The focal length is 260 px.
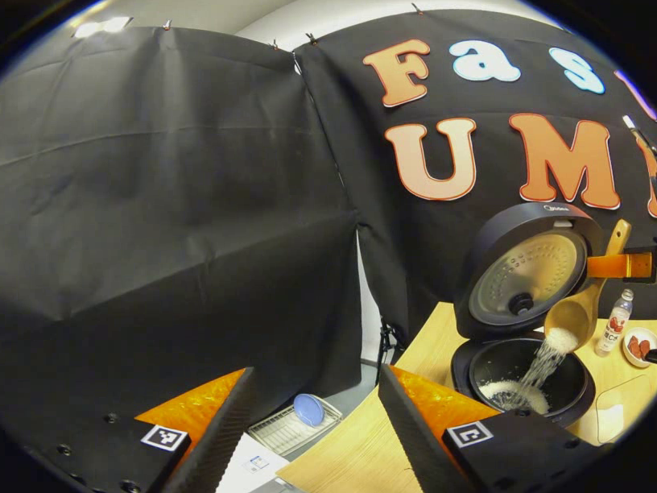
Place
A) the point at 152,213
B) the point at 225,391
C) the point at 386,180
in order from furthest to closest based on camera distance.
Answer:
the point at 386,180
the point at 152,213
the point at 225,391

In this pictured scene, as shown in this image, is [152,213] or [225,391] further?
[152,213]

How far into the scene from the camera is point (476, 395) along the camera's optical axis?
0.809 feet

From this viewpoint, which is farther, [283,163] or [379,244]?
[379,244]

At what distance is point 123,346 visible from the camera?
386 mm

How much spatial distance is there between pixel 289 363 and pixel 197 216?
713 mm

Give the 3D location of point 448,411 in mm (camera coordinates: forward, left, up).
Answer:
(82, -54, -80)

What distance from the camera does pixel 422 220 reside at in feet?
3.187

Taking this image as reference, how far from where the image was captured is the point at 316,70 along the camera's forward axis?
3.353ft

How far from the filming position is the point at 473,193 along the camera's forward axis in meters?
0.778

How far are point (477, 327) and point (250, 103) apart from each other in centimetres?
99.2

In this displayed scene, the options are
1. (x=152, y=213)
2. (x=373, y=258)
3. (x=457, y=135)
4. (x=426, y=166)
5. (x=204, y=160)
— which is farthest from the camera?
(x=373, y=258)

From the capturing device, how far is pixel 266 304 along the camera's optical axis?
0.739 m

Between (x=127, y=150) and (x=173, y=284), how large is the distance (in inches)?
15.26

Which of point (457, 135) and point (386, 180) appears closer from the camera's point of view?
point (457, 135)

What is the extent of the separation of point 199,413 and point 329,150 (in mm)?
1191

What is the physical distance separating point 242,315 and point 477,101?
1088 mm

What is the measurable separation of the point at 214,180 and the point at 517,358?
826 mm

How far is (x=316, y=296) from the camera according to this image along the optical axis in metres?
0.961

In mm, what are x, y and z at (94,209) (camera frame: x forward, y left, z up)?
(370, 487, 99)

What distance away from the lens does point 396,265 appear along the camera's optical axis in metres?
1.173

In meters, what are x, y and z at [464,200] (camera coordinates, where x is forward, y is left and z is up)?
(0.808, -0.482, 0.189)

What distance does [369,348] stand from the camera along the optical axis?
4.675ft
